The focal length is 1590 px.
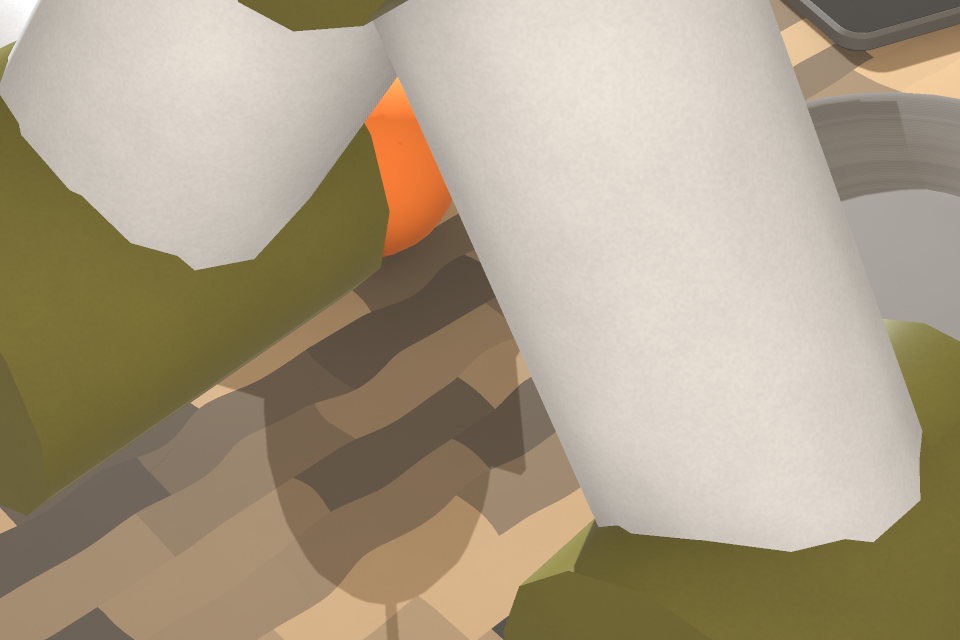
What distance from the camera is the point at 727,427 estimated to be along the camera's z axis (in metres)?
0.26

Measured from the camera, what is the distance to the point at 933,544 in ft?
0.90

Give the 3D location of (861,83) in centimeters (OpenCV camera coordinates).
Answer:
(14.3, -8.8, 59.5)

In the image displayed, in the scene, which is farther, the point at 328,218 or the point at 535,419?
the point at 535,419

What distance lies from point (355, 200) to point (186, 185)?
4.9 cm

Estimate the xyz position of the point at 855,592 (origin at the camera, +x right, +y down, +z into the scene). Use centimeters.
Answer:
(6.2, 4.5, 26.5)

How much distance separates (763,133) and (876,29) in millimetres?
381

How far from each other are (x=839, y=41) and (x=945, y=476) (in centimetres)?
36.0

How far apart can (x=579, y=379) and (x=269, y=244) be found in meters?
0.07

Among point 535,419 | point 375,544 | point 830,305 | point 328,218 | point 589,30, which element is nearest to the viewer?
point 589,30

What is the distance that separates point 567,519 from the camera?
1.450 feet

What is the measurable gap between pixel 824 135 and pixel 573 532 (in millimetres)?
188

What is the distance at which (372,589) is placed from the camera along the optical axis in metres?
0.42

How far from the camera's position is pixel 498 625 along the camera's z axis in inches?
16.37

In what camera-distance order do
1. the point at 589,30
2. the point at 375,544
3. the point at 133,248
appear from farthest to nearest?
the point at 375,544
the point at 133,248
the point at 589,30

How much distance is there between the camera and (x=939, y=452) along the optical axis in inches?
11.18

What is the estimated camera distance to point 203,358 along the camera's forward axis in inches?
12.08

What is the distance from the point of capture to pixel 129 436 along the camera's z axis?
0.30 metres

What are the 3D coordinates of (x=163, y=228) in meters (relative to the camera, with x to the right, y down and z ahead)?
(-0.057, -0.016, 0.285)

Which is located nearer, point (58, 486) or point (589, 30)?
point (589, 30)

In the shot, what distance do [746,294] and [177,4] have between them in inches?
4.03

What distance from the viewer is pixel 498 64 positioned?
0.789ft
